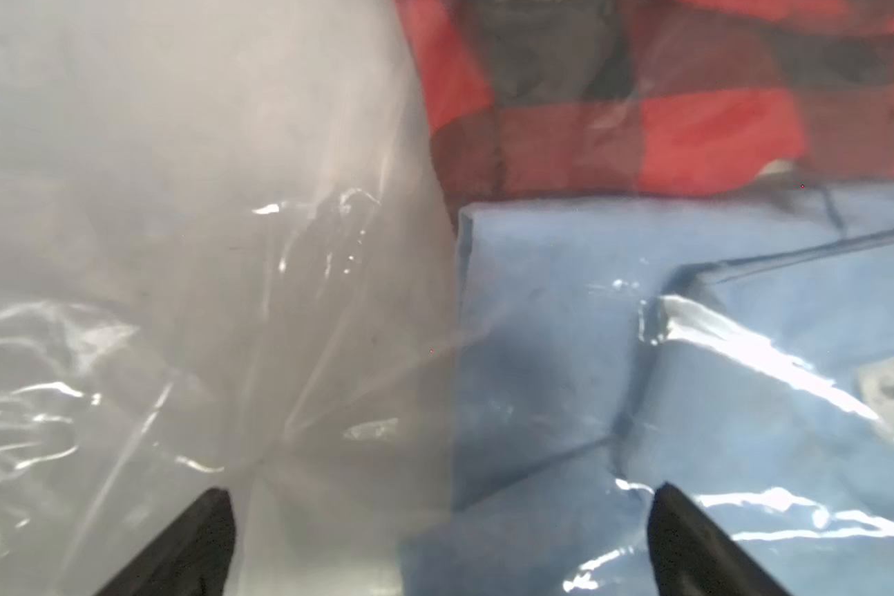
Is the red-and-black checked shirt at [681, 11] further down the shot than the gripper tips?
No.
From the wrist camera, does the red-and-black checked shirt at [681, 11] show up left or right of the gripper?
Right.
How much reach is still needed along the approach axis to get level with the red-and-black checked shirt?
About 6.6 centimeters.
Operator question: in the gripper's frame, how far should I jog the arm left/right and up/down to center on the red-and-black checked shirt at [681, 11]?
Right by 6.1 centimeters; up by 8.4 centimeters.
